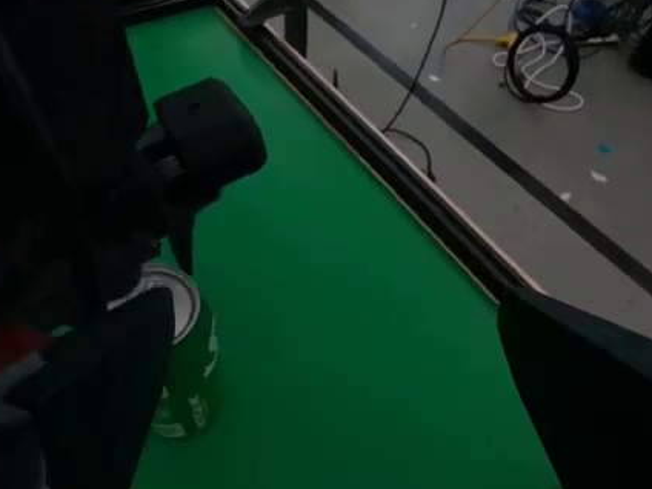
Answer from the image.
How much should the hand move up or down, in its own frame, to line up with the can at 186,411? down 6.3 in
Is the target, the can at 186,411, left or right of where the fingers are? left
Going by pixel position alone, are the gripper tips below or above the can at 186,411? above
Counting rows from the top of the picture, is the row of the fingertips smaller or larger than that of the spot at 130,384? smaller
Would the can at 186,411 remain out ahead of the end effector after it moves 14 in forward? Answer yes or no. no
